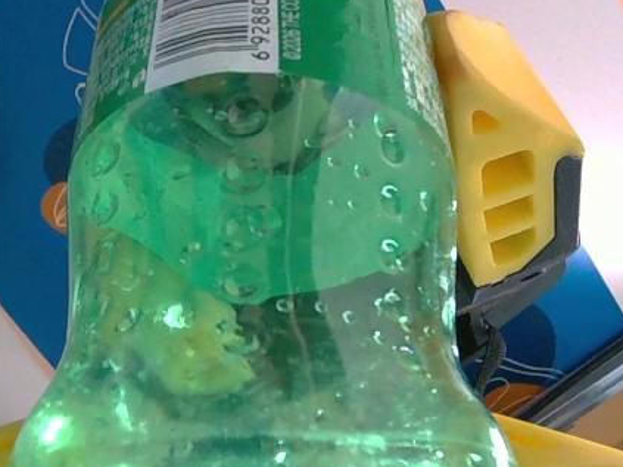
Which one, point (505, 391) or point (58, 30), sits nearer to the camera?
point (58, 30)

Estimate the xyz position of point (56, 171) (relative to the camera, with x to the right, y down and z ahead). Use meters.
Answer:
(-0.285, -0.069, 0.620)

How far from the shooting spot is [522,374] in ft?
2.55

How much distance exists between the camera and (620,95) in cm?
72.7

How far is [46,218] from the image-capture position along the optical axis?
2.057ft

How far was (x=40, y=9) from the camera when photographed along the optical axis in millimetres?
587

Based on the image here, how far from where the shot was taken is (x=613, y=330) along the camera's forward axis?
781 mm

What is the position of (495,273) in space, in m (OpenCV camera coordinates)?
(0.042, 0.009, 0.139)

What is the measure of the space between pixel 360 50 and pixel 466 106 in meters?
0.03

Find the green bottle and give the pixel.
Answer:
(265, 243)

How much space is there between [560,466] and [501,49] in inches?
3.00

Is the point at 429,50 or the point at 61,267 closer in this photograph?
the point at 429,50

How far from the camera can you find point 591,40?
70.8cm

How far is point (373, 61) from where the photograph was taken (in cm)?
8.0

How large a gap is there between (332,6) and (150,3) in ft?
0.09

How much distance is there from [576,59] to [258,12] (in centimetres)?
72.6

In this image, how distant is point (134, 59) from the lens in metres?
0.08
